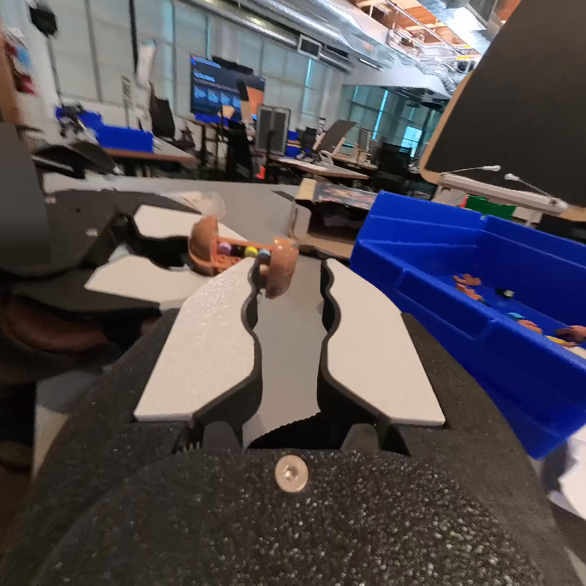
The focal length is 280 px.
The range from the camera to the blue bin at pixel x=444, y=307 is 22.3cm.
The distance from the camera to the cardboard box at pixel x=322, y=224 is 66.2cm.
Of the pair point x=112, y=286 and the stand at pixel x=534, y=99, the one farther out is the stand at pixel x=534, y=99.
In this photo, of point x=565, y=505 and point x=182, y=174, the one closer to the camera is point x=565, y=505.
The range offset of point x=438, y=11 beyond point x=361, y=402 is 326.1cm.
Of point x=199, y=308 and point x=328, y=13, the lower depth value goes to point x=199, y=308.
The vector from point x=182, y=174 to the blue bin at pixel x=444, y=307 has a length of 505.4cm.
